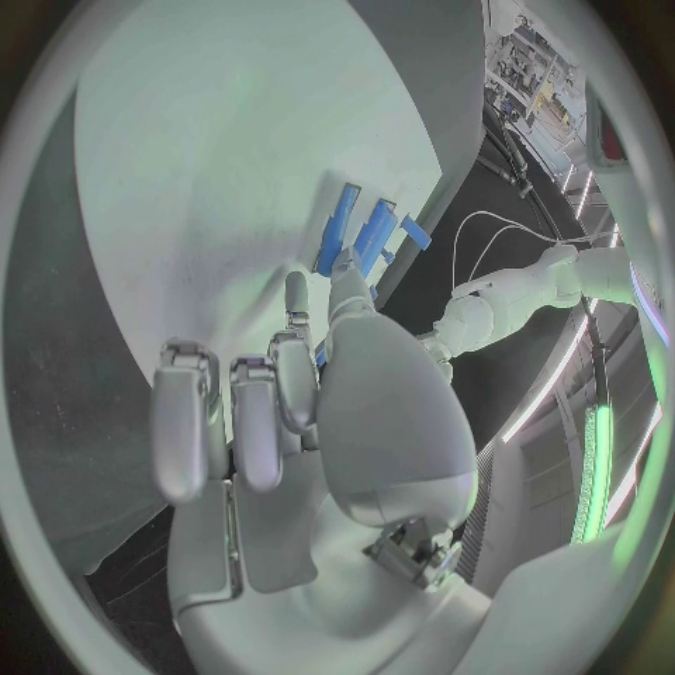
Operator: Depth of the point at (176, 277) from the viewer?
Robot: Roughly 6.7 centimeters from the viewpoint.
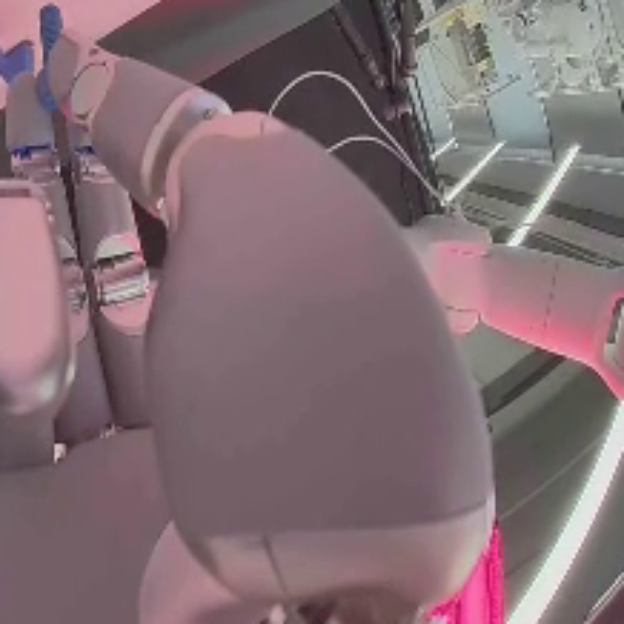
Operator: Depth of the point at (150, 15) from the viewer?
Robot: Roughly 23.1 centimeters from the viewpoint.
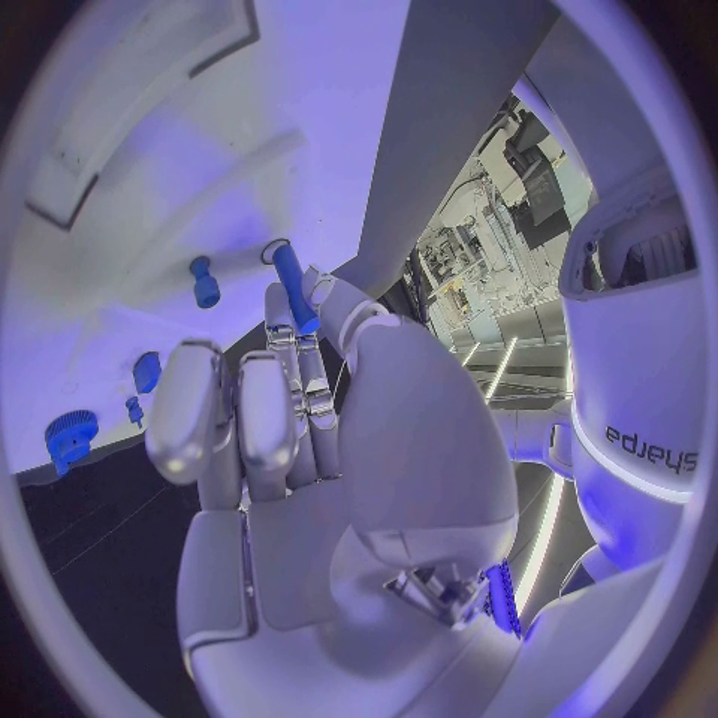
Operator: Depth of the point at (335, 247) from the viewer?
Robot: Roughly 19.8 centimeters from the viewpoint.
